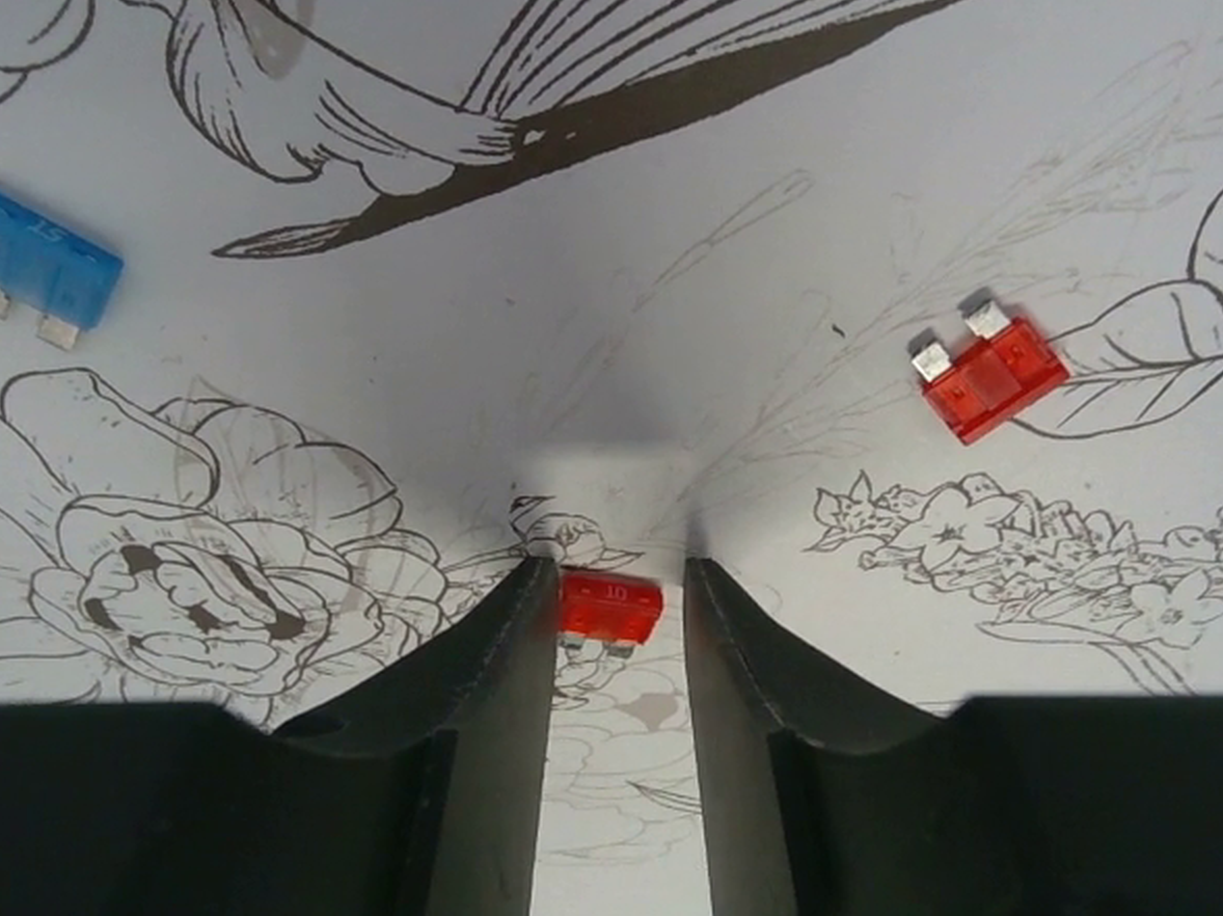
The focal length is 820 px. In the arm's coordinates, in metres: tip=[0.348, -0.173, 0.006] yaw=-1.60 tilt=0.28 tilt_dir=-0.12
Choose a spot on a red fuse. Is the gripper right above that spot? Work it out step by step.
Red fuse: pixel (1010, 368)
Where the gripper would land: (592, 565)
Error right in the picture ≈ 0.065 m
Error up in the picture ≈ 0.042 m
Picture right, in the arm's axes = (cos(yaw), sin(yaw)) = (cos(-1.60), sin(-1.60)) = (-0.029, -1.000)
Picture up, in the arm's axes = (-sin(yaw), cos(yaw)) = (1.000, -0.029)
Move = error right * picture right + error up * picture up = 0.065 * (-0.029, -1.000) + 0.042 * (1.000, -0.029) = (0.040, -0.066) m
Goal = tip + move = (0.348, -0.173) + (0.040, -0.066) = (0.388, -0.239) m
Length of the move = sqrt(0.040^2 + (-0.066)^2) = 0.077 m
Lined up (within 0.02 m)? 0.077 >= 0.02, so no
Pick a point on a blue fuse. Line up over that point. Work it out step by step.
Blue fuse: pixel (17, 254)
Where the gripper would land: (592, 565)
Error right in the picture ≈ -0.079 m
Error up in the picture ≈ 0.061 m
Picture right, in the arm's axes = (cos(yaw), sin(yaw)) = (cos(-1.60), sin(-1.60)) = (-0.029, -1.000)
Picture up, in the arm's axes = (-sin(yaw), cos(yaw)) = (1.000, -0.029)
Move = error right * picture right + error up * picture up = -0.079 * (-0.029, -1.000) + 0.061 * (1.000, -0.029) = (0.063, 0.077) m
Goal = tip + move = (0.348, -0.173) + (0.063, 0.077) = (0.411, -0.096) m
Length of the move = sqrt(0.063^2 + 0.077^2) = 0.099 m
Lined up already (within 0.02 m)? 0.099 >= 0.02, so no
